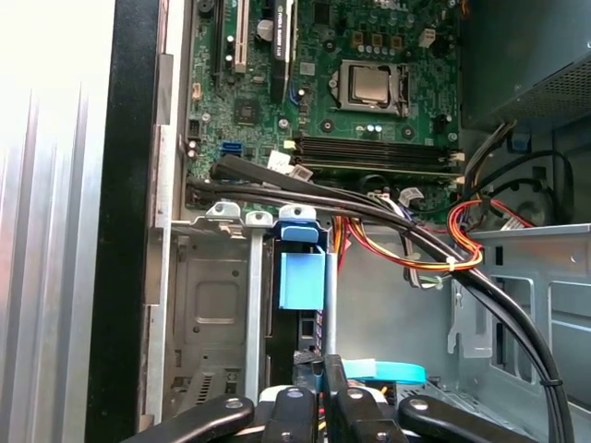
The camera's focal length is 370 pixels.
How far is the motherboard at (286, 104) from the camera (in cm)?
33.7
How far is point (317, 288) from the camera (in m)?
0.17
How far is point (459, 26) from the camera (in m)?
0.34
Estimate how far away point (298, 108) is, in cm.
32.0
